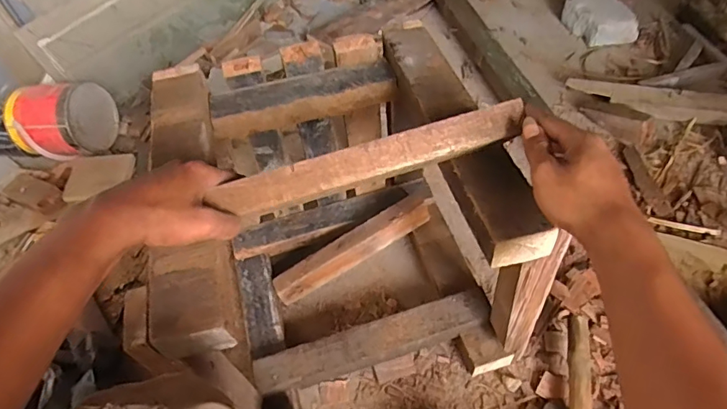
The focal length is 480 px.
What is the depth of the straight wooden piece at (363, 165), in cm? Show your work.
Endpoints: (215, 208), (522, 117)
True size: about 29.2 cm
Size in pixels = sqrt((522 - 215)^2 + (208 - 117)^2) = 320 px
Distance from the camera = focal length * true size / size in pixels = 480 * 29.2 / 320 = 43.8 cm
